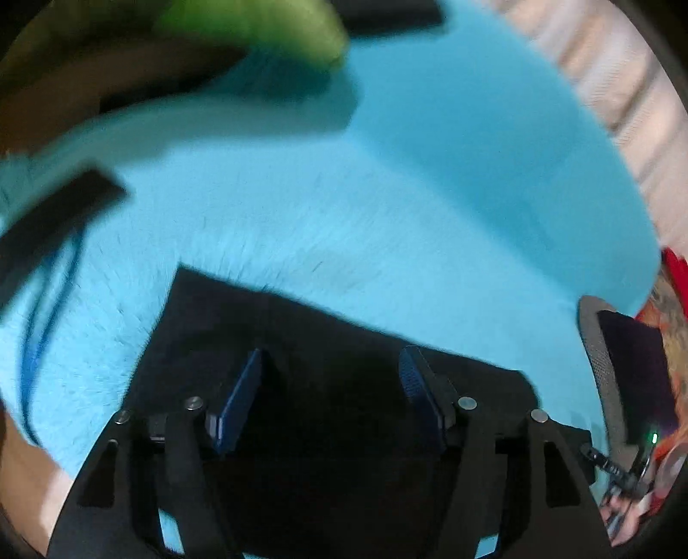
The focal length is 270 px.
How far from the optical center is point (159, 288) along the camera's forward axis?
15.2cm

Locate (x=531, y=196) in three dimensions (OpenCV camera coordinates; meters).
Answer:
(0.446, -0.190, 0.451)

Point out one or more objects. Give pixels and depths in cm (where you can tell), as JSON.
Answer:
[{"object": "blue strap", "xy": [38, 344]}, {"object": "turquoise fleece blanket", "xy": [387, 215], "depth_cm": 34.4}, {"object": "black pants", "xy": [344, 344]}]

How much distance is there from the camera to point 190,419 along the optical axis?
61mm

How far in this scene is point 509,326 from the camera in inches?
12.27

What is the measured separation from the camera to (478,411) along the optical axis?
2.63 inches

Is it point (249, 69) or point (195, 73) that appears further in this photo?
point (249, 69)

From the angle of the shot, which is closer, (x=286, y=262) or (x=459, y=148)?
(x=286, y=262)

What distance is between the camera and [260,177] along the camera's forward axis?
27.8cm

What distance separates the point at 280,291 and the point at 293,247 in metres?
0.05

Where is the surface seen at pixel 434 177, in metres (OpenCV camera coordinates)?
(0.211, -0.215, 0.493)

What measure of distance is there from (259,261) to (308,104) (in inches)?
16.84

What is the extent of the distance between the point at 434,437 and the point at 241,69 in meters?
0.60

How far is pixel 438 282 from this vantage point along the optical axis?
292 millimetres

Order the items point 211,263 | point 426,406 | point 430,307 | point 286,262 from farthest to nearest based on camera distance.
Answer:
point 430,307 → point 286,262 → point 211,263 → point 426,406

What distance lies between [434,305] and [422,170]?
35.3 cm

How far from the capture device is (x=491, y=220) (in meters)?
0.51

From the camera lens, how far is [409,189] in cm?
46.3
